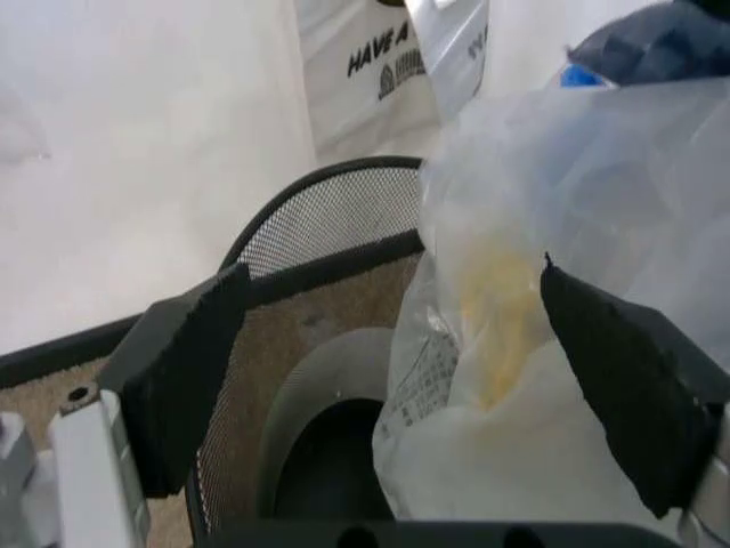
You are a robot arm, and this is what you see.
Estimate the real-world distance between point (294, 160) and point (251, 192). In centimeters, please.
about 6.5 cm
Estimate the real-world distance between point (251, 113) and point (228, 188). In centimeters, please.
about 8.6 cm
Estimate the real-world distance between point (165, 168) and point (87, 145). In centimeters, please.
about 7.3 cm
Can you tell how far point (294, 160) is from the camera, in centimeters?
about 47.8 cm
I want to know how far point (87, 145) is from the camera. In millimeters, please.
about 367 mm
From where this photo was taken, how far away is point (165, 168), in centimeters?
about 41.6 cm
